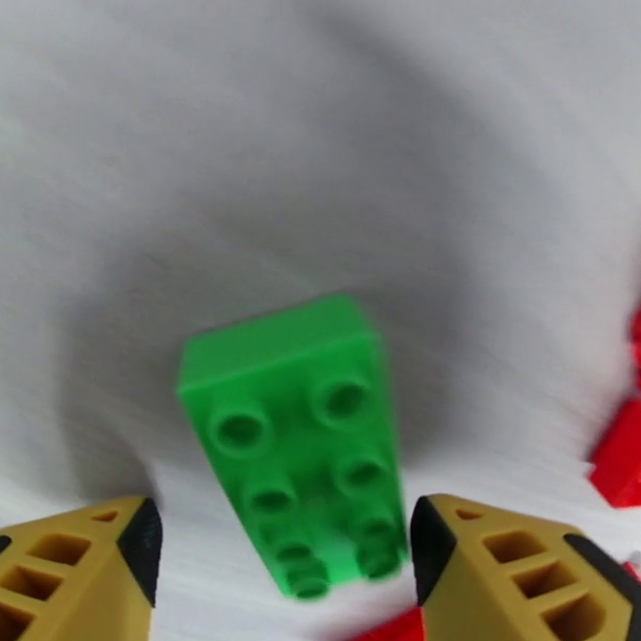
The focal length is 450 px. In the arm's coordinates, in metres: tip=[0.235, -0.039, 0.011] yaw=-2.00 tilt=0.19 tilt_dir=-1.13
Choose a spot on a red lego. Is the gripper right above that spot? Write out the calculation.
Red lego: at (622, 470)
Going straight down, the gripper lands at: (282, 528)
Error right in the image ≈ 0.107 m
Error up in the image ≈ -0.004 m
Image right, in the arm's axes = (cos(yaw), sin(yaw)) = (cos(-2.00), sin(-2.00)) = (-0.416, -0.909)
Image up, in the arm's axes = (-sin(yaw), cos(yaw)) = (0.909, -0.416)
Move = error right × image right + error up × image up = 0.107 × (-0.416, -0.909) + (-0.004) × (0.909, -0.416) = (-0.048, -0.096) m
Goal = tip + move = (0.235, -0.039) + (-0.048, -0.096) = (0.187, -0.135) m
Length of the move = √((-0.048)² + (-0.096)²) = 0.107 m
Lined up (within 0.02 m)? 0.107 ≥ 0.02, so no
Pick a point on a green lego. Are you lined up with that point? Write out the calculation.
Green lego: at (283, 390)
Going straight down, the gripper lands at: (282, 528)
Error right in the image ≈ -0.003 m
Error up in the image ≈ 0.044 m
Image right, in the arm's axes = (cos(yaw), sin(yaw)) = (cos(-2.00), sin(-2.00)) = (-0.416, -0.909)
Image up, in the arm's axes = (-sin(yaw), cos(yaw)) = (0.909, -0.416)
Move = error right × image right + error up × image up = -0.003 × (-0.416, -0.909) + 0.044 × (0.909, -0.416) = (0.041, -0.016) m
Goal = tip + move = (0.235, -0.039) + (0.041, -0.016) = (0.276, -0.055) m
Length of the move = √(0.041² + (-0.016)²) = 0.044 m
Lined up (within 0.02 m)? 0.044 ≥ 0.02, so no
